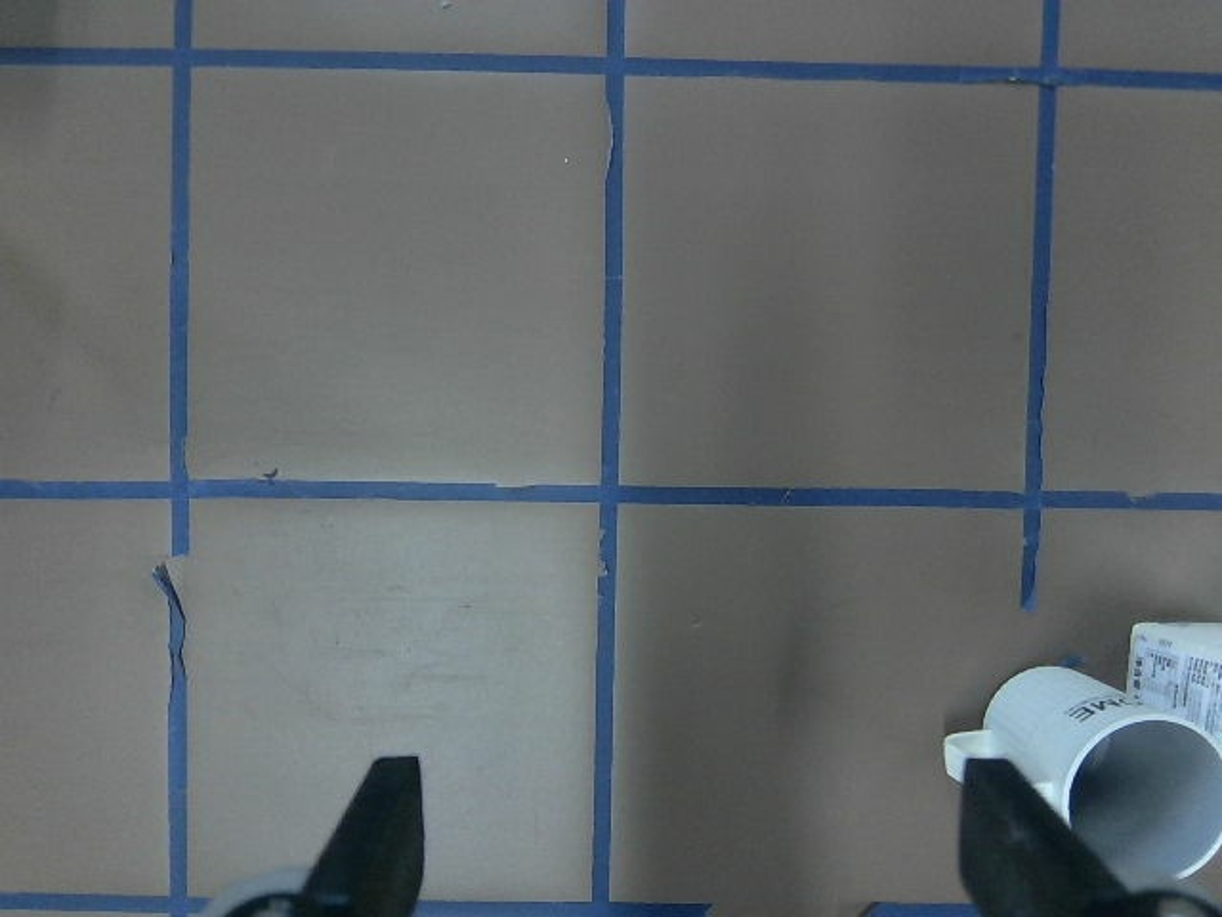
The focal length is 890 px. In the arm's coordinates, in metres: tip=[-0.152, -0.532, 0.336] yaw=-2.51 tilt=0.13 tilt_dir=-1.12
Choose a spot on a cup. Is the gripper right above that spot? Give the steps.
Cup: at (1121, 768)
Spot straight below the gripper: (629, 574)
Error right in the picture ≈ 0.263 m
Error up in the picture ≈ -0.107 m
Picture right, in the arm's axes = (cos(yaw), sin(yaw)) = (cos(-2.51), sin(-2.51)) = (-0.807, -0.590)
Picture up, in the arm's axes = (-sin(yaw), cos(yaw)) = (0.590, -0.807)
Move = error right × picture right + error up × picture up = 0.263 × (-0.807, -0.590) + (-0.107) × (0.590, -0.807) = (-0.275, -0.069) m
Target = tip + move = (-0.152, -0.532) + (-0.275, -0.069) = (-0.427, -0.601) m
Length of the move = √((-0.275)² + (-0.069)²) = 0.284 m
Lined up (within 0.02 m)? 0.284 ≥ 0.02, so no
